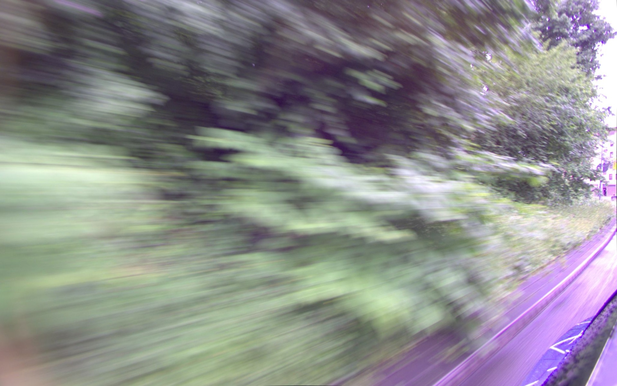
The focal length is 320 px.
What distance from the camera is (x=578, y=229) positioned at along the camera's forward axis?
25.6 ft

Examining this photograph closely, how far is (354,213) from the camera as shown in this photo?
10.1 feet

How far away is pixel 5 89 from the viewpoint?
3556 millimetres

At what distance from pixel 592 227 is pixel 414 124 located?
9275 mm

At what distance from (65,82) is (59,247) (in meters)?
1.80

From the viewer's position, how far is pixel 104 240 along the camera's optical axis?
338 cm

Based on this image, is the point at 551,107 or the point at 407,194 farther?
the point at 551,107

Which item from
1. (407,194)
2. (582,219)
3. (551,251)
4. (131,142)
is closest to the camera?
(407,194)

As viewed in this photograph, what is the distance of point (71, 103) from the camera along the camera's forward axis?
3473 mm

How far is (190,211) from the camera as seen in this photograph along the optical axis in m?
4.08

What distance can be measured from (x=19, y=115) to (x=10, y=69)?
0.53 meters

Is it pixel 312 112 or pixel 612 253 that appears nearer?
pixel 312 112

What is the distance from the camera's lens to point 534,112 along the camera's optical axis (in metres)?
13.3

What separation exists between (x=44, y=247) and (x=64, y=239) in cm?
37

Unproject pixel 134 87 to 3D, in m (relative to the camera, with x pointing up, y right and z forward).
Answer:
(1.00, -1.73, 3.25)

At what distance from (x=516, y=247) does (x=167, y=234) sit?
623 cm

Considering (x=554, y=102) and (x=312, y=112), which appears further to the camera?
(x=554, y=102)

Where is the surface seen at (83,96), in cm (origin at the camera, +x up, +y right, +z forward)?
(91, -223, 322)

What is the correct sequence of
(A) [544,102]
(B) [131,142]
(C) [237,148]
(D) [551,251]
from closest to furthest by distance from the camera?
(C) [237,148]
(B) [131,142]
(D) [551,251]
(A) [544,102]

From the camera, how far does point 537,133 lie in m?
12.5

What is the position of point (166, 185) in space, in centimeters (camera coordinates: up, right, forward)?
(5, -172, 398)

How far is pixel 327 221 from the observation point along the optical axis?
12.2 ft

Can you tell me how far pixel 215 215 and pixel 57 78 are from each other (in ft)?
7.32
